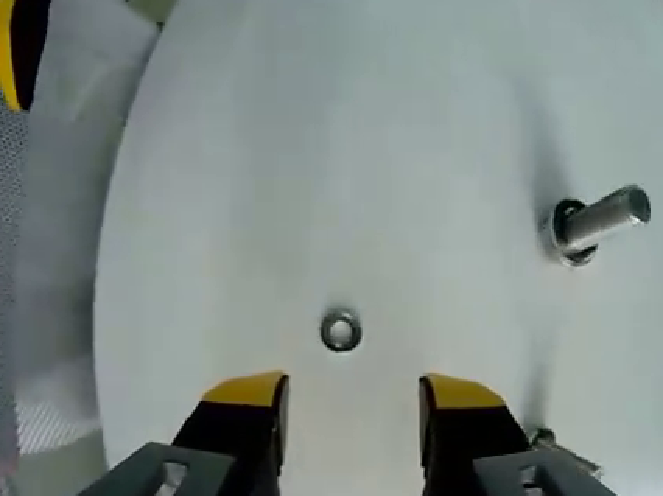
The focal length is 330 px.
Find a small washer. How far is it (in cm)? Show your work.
Position in the image: (338, 327)
Edges: (319, 330), (361, 330)
Size in pixels = 361 − 319 = 42 px
Real size ≈ 2.0 cm
Depth = focal length × real size / size in pixels = 330 × 2.0 / 42 = 15.7 cm
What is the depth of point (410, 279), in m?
0.160
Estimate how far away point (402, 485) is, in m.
0.134
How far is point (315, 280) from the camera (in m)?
0.162
